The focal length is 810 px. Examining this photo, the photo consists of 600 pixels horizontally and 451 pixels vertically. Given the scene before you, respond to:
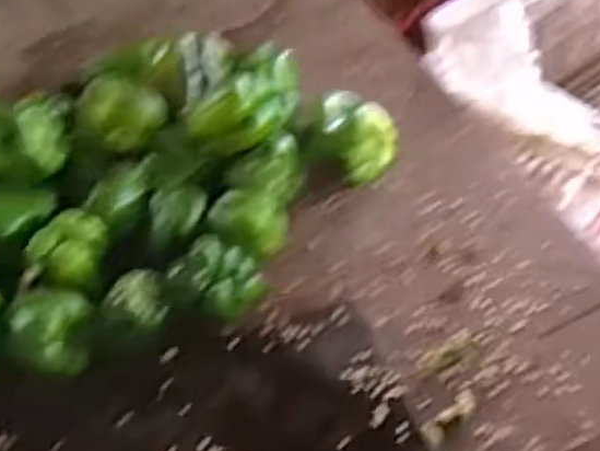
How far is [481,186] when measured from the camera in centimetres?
81.0

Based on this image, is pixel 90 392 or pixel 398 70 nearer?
pixel 90 392

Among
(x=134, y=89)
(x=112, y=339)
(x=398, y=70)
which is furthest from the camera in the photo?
(x=398, y=70)

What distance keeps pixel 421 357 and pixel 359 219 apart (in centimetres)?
17.4

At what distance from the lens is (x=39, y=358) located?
697 millimetres

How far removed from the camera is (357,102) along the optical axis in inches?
32.23

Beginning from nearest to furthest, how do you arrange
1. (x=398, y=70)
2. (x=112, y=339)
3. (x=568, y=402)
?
1. (x=568, y=402)
2. (x=112, y=339)
3. (x=398, y=70)

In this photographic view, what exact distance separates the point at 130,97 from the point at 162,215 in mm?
133

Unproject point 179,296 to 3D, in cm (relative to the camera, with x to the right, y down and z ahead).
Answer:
(-9.9, 5.9, 71.6)

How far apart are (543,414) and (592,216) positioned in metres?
0.243

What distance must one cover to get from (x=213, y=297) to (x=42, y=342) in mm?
138

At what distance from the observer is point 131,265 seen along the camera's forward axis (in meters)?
0.742

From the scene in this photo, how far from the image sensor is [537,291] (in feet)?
2.351

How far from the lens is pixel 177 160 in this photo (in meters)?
0.802

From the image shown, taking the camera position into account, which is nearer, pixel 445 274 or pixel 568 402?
pixel 568 402

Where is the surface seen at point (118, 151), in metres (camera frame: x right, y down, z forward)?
(-0.169, -0.071, 0.802)

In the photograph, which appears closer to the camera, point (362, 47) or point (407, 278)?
point (407, 278)

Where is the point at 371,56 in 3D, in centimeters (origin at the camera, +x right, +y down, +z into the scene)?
(8.9, -20.9, 99.1)

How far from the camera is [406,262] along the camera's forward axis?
0.759 metres

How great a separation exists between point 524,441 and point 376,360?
13.8 cm

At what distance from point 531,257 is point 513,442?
0.184 m

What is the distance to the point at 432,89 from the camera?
942 mm

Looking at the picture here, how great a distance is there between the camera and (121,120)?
0.810 m
